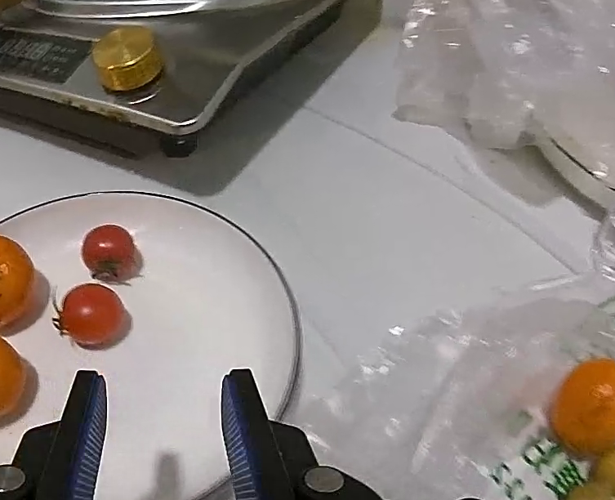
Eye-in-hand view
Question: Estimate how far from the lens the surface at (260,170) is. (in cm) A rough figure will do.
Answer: Its depth is about 33 cm.

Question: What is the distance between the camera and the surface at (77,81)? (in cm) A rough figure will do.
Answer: Maybe 27 cm.

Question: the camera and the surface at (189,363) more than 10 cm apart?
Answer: yep

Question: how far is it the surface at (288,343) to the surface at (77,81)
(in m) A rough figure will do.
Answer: Somewhere around 0.21 m.

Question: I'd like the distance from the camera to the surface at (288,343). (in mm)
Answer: Its depth is about 202 mm.

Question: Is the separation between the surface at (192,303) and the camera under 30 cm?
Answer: yep

